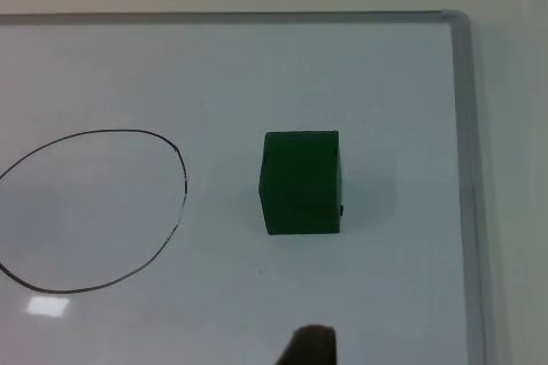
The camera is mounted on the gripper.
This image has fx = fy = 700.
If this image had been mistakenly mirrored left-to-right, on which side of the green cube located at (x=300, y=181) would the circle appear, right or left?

Right

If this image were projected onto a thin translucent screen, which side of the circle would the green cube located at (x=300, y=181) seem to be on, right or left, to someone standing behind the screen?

Left

